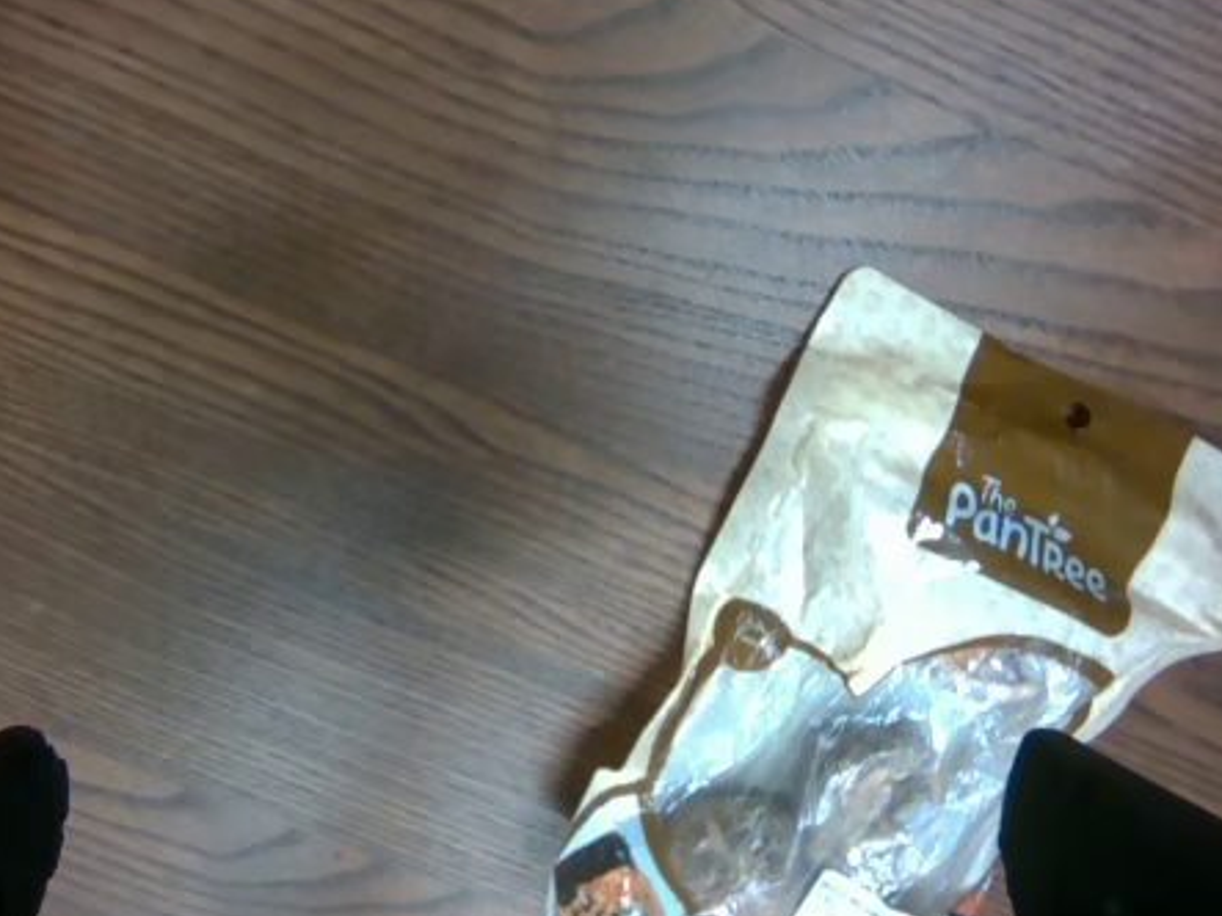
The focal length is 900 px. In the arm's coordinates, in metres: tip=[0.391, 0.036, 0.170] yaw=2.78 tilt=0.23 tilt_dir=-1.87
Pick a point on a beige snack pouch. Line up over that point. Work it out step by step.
Beige snack pouch: pixel (997, 544)
Where the gripper would land: (528, 446)
Gap right in the picture ~ 0.128 m
Gap up in the picture ~ -0.020 m
Picture right, in the arm's axes = (cos(yaw), sin(yaw)) = (cos(2.78), sin(2.78)) = (-0.935, 0.354)
Picture up, in the arm's axes = (-sin(yaw), cos(yaw)) = (-0.354, -0.935)
Move = gap right * picture right + gap up * picture up = 0.128 * (-0.935, 0.354) + (-0.020) * (-0.354, -0.935) = (-0.113, 0.064) m
Target = tip + move = (0.391, 0.036) + (-0.113, 0.064) = (0.278, 0.100) m
Distance to move = sqrt((-0.113)**2 + 0.064**2) = 0.130 m
Lined up to begin with (within 0.02 m)? 0.130 >= 0.02, so no
